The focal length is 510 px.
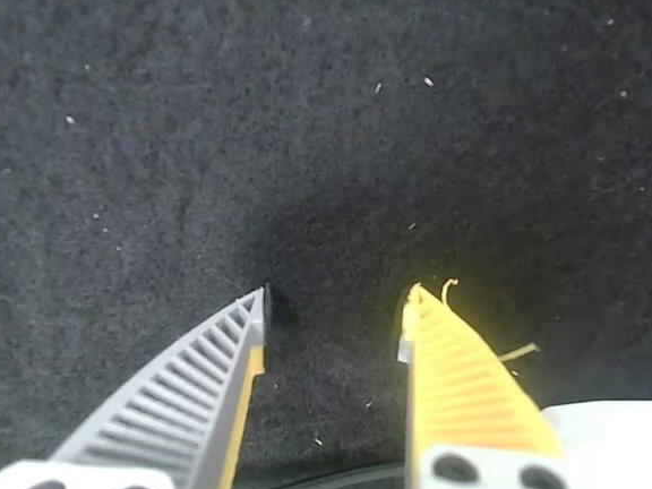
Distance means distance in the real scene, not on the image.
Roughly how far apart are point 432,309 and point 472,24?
0.06m

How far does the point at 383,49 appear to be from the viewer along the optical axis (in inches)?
4.11

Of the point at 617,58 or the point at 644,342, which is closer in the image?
the point at 617,58

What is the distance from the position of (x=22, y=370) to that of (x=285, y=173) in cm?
7.9

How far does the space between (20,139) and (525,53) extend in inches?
4.17

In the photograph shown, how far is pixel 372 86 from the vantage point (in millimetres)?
107

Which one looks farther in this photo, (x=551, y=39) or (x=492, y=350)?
(x=492, y=350)

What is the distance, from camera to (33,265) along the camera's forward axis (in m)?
0.12

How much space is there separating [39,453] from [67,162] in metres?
0.08

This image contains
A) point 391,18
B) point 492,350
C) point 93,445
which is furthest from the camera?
point 492,350

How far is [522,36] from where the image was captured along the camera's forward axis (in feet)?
0.34

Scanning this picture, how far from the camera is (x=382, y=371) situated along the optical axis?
5.07 inches

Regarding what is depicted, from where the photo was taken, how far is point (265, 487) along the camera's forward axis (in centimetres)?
13.8

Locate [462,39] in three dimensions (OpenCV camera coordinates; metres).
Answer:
(0.028, -0.042, 0.105)

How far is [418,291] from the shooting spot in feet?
0.39

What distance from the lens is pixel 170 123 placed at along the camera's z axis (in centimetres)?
10.7

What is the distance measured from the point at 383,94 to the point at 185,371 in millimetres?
67

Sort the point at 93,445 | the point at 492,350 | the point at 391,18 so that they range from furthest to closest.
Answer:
the point at 492,350
the point at 391,18
the point at 93,445

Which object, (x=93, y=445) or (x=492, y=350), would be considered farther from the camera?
(x=492, y=350)

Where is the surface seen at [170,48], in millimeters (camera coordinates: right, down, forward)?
(-31, -39, 102)

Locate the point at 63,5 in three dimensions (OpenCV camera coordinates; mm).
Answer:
(-51, -47, 99)

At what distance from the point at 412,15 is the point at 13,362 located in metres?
0.12

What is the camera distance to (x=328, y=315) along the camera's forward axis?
0.12 m
